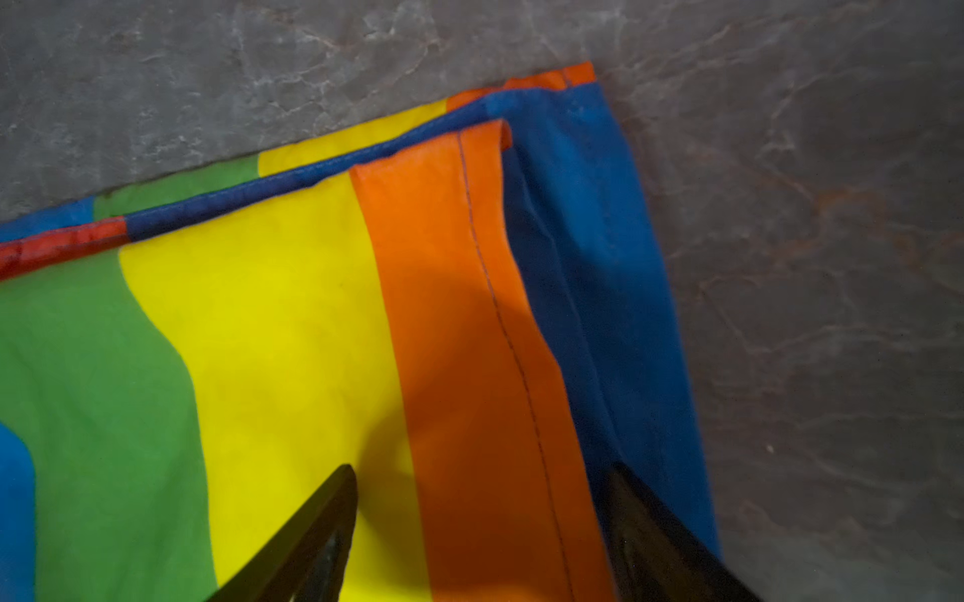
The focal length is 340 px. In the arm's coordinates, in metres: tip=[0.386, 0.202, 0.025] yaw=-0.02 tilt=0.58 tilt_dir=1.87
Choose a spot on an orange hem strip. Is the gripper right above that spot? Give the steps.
Orange hem strip: pixel (470, 291)
Where the gripper would land: (480, 468)
Offset right in the picture ≈ 0.002 m
Offset up in the picture ≈ 0.050 m
Picture right, in the arm's axes = (cos(yaw), sin(yaw)) = (cos(-0.02), sin(-0.02)) = (1.000, -0.020)
Picture up, in the arm's axes = (-sin(yaw), cos(yaw)) = (0.020, 1.000)
Move = offset right × picture right + offset up × picture up = 0.002 × (1.000, -0.020) + 0.050 × (0.020, 1.000) = (0.003, 0.050) m
New position = tip + move = (0.386, 0.202) + (0.003, 0.050) = (0.389, 0.252) m
Distance to move = √(0.003² + 0.050²) = 0.050 m
Lined up (within 0.02 m)? 0.050 ≥ 0.02, so no
